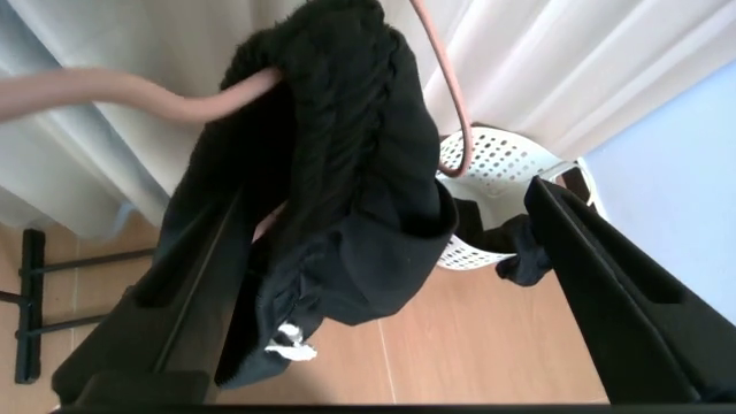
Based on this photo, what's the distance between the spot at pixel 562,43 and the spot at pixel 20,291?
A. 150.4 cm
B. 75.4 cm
A

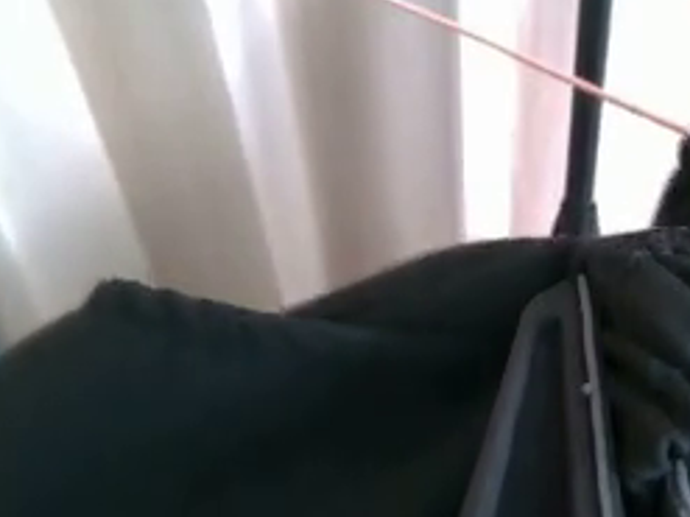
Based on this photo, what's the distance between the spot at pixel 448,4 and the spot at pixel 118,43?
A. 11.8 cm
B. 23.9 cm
B

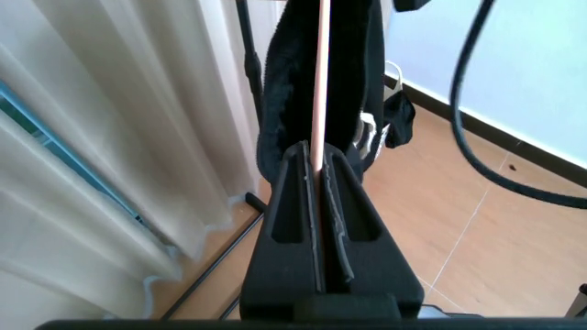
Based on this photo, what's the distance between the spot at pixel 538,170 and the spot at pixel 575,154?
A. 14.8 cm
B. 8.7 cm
A

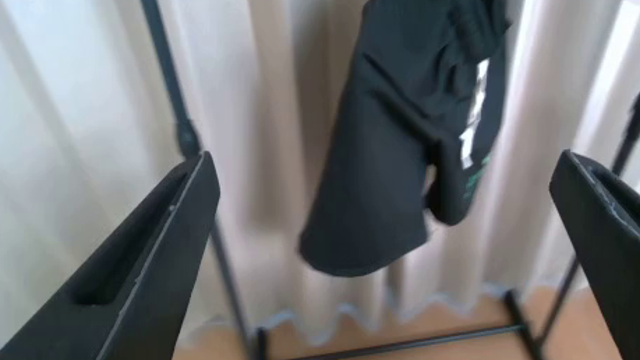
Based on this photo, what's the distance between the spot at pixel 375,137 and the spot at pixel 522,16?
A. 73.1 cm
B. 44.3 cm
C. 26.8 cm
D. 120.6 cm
B

